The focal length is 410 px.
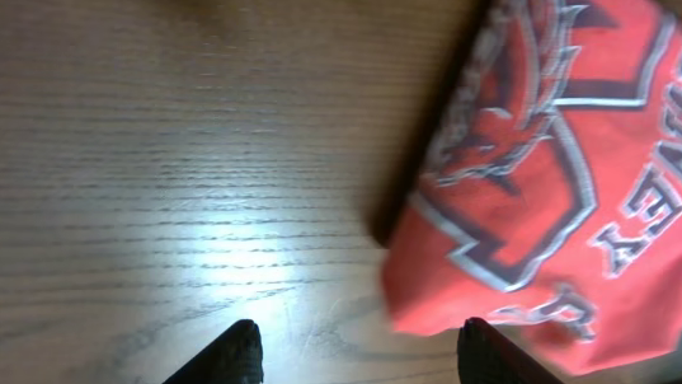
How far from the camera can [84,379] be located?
0.669 feet

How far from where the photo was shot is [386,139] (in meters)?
0.200

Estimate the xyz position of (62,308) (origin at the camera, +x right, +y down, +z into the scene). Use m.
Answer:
(-0.123, 0.051, 0.187)

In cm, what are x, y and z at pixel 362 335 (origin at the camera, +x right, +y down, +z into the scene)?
(1.3, 8.6, 24.7)

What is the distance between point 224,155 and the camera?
0.593 feet

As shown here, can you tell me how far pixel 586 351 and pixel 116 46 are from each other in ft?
0.977

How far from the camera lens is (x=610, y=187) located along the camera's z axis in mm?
200

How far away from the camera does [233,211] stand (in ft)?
0.629

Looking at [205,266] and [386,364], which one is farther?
[386,364]

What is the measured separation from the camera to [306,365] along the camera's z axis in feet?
0.797

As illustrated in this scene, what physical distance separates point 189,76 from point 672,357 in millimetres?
488

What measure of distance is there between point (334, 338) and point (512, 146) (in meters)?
0.146

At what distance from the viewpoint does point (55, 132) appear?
0.159 m

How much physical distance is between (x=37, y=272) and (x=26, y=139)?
58mm

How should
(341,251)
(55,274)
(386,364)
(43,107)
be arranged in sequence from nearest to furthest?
(43,107)
(55,274)
(341,251)
(386,364)

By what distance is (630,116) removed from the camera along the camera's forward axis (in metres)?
0.194

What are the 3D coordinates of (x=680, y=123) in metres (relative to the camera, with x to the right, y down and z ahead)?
(0.174, -0.035, 0.201)

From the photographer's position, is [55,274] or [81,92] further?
[55,274]

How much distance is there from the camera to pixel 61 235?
174 millimetres

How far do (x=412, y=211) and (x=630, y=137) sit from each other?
114mm

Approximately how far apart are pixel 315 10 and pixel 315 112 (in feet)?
0.137

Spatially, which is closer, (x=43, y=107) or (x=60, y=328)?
(x=43, y=107)

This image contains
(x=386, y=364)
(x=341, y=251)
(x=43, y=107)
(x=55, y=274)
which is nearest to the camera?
(x=43, y=107)
